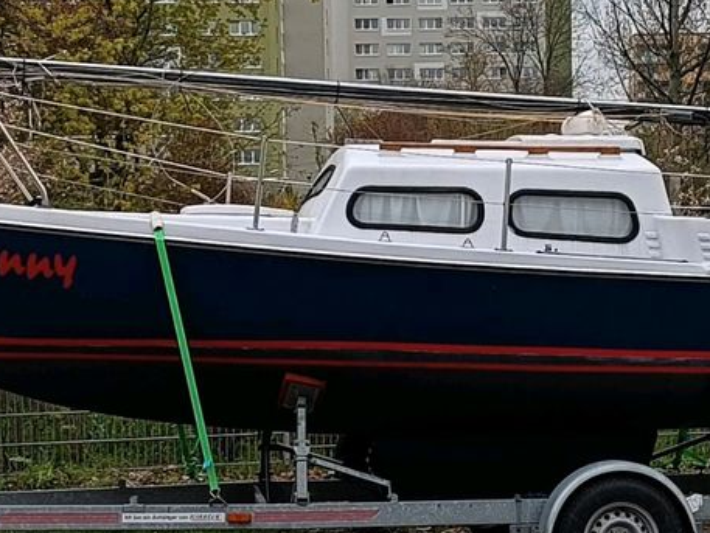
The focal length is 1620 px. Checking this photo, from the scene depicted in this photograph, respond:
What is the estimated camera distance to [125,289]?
32.6 ft

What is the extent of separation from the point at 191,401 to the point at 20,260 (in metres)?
1.34

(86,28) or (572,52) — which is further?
(572,52)

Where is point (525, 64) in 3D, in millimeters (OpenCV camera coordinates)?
(4804, -5680, 45507)

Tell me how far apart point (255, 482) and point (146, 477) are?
314 centimetres

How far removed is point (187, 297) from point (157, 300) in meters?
0.18

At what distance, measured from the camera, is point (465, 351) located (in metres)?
10.1

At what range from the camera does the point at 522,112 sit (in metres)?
11.3

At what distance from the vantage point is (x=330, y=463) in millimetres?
10406

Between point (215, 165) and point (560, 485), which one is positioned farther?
point (215, 165)

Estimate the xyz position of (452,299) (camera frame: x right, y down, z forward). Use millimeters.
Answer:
(610, 203, 10087)

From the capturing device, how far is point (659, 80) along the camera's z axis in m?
22.7

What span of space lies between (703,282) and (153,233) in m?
3.47

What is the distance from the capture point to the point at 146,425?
1411 cm

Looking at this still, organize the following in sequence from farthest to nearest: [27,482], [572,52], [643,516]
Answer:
[572,52] > [27,482] > [643,516]

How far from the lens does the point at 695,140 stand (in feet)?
72.2

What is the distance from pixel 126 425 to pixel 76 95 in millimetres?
9586

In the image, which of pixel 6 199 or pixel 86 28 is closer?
pixel 6 199

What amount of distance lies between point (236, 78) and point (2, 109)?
16.4 ft

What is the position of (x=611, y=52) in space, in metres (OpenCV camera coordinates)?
(4.04, -3.38, 25.41)

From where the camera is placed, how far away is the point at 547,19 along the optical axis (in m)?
44.1

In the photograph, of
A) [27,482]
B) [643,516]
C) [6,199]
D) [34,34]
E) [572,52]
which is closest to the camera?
[643,516]

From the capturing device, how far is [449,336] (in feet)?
33.1
